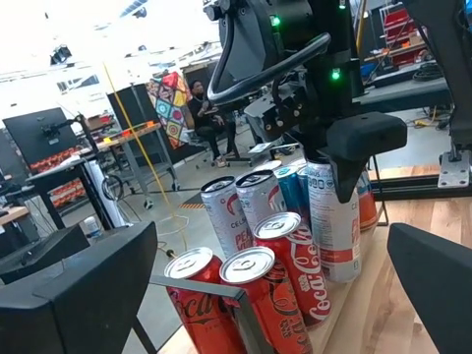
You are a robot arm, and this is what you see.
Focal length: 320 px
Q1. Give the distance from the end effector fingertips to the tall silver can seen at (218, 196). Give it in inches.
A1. Looks like 13.0 inches.

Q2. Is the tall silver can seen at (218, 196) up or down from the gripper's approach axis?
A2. The gripper should go down.

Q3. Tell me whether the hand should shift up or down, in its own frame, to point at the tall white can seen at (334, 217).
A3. Move down.

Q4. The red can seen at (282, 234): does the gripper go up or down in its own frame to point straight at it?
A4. Move down.

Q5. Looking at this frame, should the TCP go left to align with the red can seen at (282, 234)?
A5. no

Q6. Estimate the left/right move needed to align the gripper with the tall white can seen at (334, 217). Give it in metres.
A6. Around 0.092 metres to the right.

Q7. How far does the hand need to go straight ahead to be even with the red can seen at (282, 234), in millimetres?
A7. Something like 192 millimetres.

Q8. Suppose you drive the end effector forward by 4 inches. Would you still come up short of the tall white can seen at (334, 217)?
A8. yes

